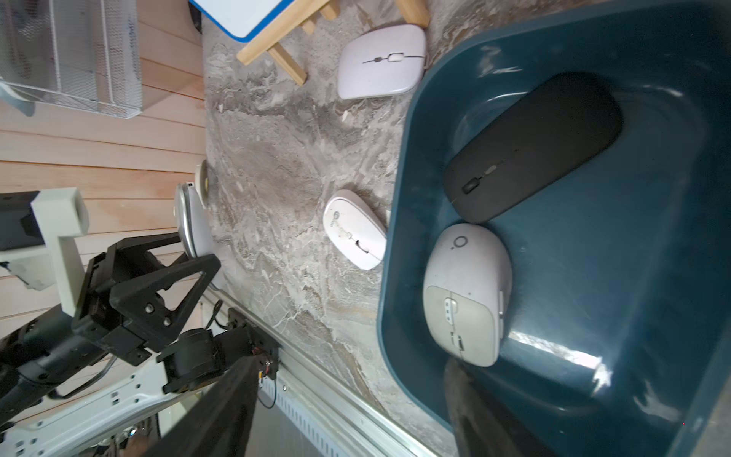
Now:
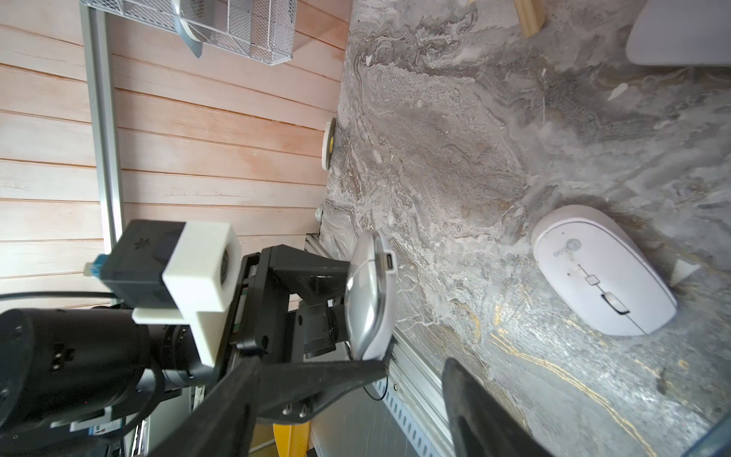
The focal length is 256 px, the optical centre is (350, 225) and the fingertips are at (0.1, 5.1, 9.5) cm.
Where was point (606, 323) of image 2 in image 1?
[364, 262]
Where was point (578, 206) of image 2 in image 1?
[341, 190]
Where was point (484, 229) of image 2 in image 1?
[309, 223]
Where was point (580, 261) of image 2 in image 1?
[341, 225]
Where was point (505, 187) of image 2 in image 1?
[312, 189]
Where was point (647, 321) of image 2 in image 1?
[378, 252]
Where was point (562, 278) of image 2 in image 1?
[338, 240]
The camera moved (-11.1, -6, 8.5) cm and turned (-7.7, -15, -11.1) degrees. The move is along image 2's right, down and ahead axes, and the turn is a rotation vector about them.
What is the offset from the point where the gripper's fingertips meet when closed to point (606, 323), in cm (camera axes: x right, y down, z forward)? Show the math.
Match in image 1: (364, 262)
Lens distortion: small
Without the rotation = (364, 262) rotated by (7.7, 15, 11.1) degrees = (428, 237)
Shift in x = 428 - 606 = -178 px
Pixels from centre = 428 - 350 = 78 px
Depth = (focal length * move right - pixels from centre * move ahead) / shift = (256 * (-11.1) - 78 * 8.5) / (-178) = (-2841.6 - 663) / (-178) = -3504.6 / (-178) = 19.7 cm
Right of the camera ~ 19.8 cm
Down from the camera ~ 7.1 cm
Offset = (right, down, depth) - fingertips = (19.8, 7.1, 19.7) - (0.1, 5.1, 9.5) = (19.7, 2.0, 10.2) cm
Would closing now pinch that exact spot? no
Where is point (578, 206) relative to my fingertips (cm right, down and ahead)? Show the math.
Match in image 1: (341, 190)
Lens distortion: small
Without the rotation = (341, 190) rotated by (7.7, 15, 11.1) degrees = (420, 158)
Shift in x = 420 - 578 = -158 px
Pixels from centre = 420 - 350 = 70 px
Depth = (focal length * move right - pixels from centre * move ahead) / shift = (256 * (-11.1) - 70 * 8.5) / (-158) = (-2841.6 - 595) / (-158) = -3436.6 / (-158) = 21.8 cm
Right of the camera = (x - centre x) * depth / focal length = (578 - 350) * 21.8 / 256 = 19.4 cm
Down from the camera = (y - centre y) * depth / focal length = (206 - 225) * 21.8 / 256 = -1.6 cm
Offset = (right, down, depth) - fingertips = (19.4, -1.6, 21.8) - (0.1, 5.1, 9.5) = (19.3, -6.7, 12.3) cm
Would closing now pinch that exact spot? no
